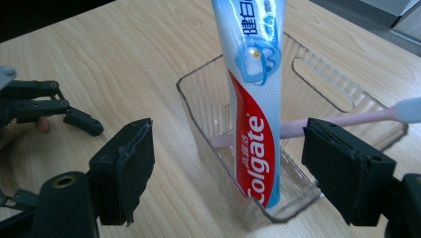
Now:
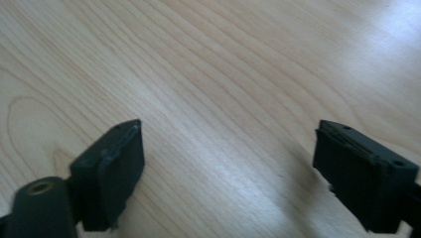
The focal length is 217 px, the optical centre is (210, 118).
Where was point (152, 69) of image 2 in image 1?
out of view
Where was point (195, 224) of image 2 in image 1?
out of view
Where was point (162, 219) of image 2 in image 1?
out of view
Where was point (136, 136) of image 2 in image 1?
on the gripper
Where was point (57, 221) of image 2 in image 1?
on the gripper
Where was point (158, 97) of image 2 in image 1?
out of view
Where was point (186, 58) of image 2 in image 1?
out of view
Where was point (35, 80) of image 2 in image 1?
out of view
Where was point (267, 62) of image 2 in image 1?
out of view
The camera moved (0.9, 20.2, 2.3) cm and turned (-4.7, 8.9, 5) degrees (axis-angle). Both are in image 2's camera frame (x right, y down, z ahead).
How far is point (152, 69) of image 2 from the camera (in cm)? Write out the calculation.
Same point in image 1: out of view, so can't triangulate
Depth by eye ≈ 12.9 cm
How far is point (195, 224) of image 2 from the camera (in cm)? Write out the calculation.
Same point in image 1: out of view, so can't triangulate
Depth by eye ≈ 9.1 cm
